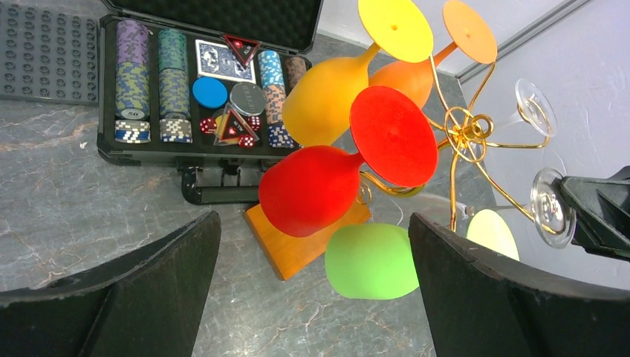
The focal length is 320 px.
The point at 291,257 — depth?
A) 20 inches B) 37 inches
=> A
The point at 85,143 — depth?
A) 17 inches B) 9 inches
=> A
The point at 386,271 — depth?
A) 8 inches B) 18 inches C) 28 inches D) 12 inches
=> D
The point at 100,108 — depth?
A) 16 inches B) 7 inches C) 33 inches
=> A
